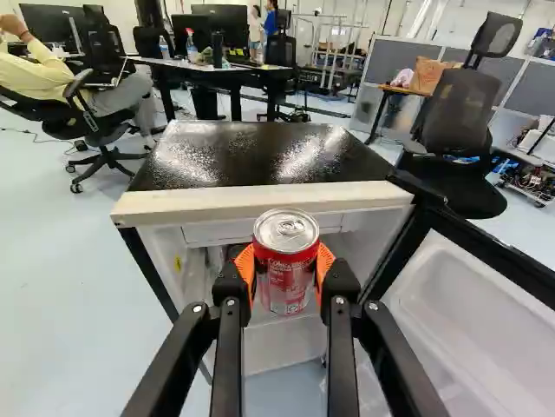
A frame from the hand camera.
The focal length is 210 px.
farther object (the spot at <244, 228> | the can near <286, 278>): the spot at <244, 228>
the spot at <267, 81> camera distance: 221.7 centimeters
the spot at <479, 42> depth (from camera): 102.4 centimeters
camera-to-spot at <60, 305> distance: 89.6 centimeters
